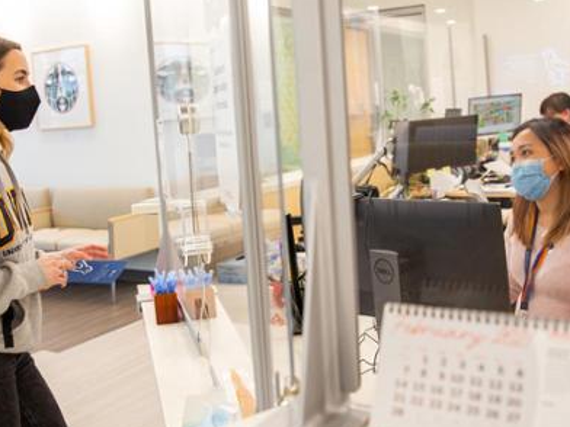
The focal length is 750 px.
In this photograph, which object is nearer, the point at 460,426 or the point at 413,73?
the point at 460,426

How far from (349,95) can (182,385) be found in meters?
2.12

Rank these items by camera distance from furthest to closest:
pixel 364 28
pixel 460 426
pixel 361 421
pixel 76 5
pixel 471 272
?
pixel 76 5, pixel 364 28, pixel 471 272, pixel 361 421, pixel 460 426

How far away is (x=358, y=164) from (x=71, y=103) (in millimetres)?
7045

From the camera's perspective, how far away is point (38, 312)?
207 cm

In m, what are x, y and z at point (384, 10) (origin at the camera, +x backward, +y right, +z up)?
(-5.03, 0.66, 1.34)

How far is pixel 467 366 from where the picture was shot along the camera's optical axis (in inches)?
28.4

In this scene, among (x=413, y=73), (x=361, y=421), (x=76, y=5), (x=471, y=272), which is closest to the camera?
(x=361, y=421)

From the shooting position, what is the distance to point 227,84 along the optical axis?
215cm

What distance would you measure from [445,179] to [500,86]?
465 centimetres

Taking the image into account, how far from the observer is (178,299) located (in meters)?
3.73

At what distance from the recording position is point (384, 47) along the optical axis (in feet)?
16.0

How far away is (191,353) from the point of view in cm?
320

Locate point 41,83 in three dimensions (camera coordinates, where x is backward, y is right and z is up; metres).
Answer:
(-7.99, -2.57, 1.37)

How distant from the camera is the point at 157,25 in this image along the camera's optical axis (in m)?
3.82

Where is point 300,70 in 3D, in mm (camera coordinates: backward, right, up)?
(-959, 19, 181)

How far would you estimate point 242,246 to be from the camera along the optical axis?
2.20 meters

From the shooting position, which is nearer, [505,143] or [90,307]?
[505,143]

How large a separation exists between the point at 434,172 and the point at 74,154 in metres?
5.89

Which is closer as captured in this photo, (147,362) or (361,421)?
(361,421)

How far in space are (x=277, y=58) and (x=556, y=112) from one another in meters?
3.17

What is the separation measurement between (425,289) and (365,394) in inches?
20.0

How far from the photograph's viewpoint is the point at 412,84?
580 cm
